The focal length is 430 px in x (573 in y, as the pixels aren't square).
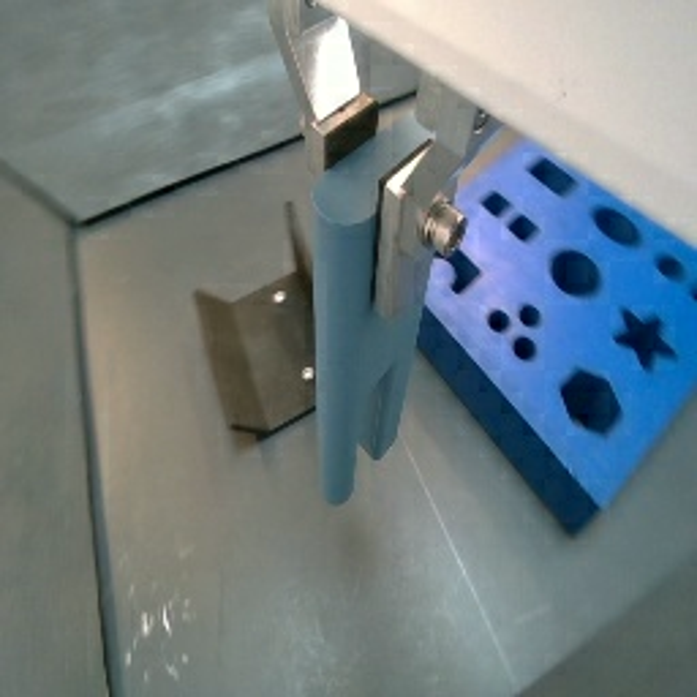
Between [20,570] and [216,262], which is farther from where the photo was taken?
[216,262]

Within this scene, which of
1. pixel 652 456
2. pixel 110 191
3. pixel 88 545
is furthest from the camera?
pixel 110 191

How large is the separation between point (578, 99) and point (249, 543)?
1.045 ft

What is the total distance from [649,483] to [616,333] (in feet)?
0.303

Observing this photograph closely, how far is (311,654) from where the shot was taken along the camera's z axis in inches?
11.58

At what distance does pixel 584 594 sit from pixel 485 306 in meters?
0.176

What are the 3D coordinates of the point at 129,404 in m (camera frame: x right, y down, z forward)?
(-0.194, 0.037, 0.390)

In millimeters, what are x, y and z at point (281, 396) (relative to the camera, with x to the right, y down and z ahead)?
(-52, 30, 378)

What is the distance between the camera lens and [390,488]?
1.128ft

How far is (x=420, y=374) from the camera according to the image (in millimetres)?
389

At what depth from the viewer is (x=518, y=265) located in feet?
1.230

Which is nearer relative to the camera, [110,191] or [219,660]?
[219,660]

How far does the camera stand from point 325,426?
0.188 metres

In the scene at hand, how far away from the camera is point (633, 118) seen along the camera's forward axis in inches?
2.43

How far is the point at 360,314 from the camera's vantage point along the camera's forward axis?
14.7cm

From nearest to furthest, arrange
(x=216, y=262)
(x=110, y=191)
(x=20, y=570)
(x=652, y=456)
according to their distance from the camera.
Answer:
(x=20, y=570)
(x=652, y=456)
(x=216, y=262)
(x=110, y=191)

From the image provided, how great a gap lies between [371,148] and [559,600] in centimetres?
28.7

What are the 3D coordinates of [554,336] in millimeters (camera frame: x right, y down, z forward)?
(171, -9, 340)

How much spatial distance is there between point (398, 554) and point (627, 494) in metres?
0.184

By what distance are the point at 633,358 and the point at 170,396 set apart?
39.0 centimetres

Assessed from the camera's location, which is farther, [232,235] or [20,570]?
[232,235]

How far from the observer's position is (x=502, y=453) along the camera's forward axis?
0.352m

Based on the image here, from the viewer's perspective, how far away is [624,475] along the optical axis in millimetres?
288
